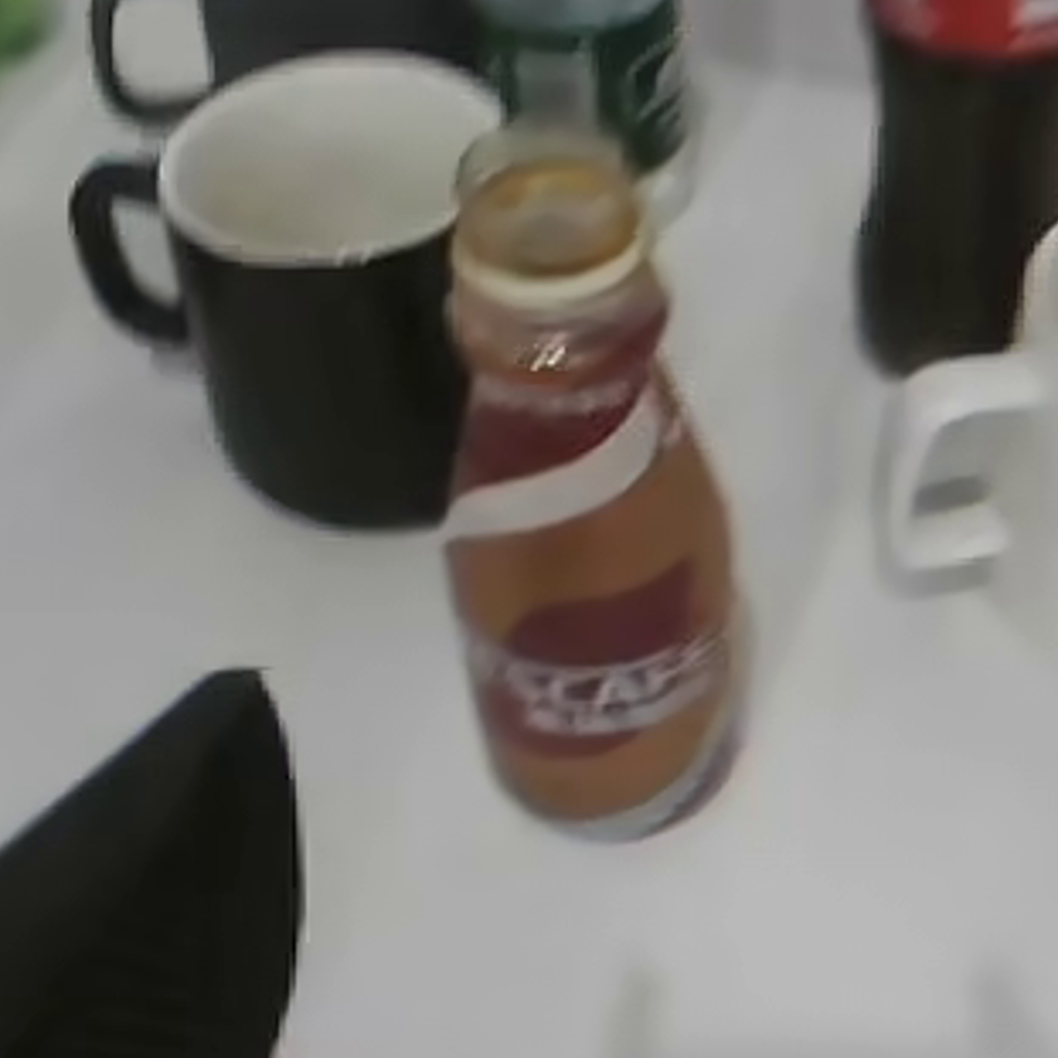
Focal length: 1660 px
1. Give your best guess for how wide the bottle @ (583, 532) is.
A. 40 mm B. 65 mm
A.
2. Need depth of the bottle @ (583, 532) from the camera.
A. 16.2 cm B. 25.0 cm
B.
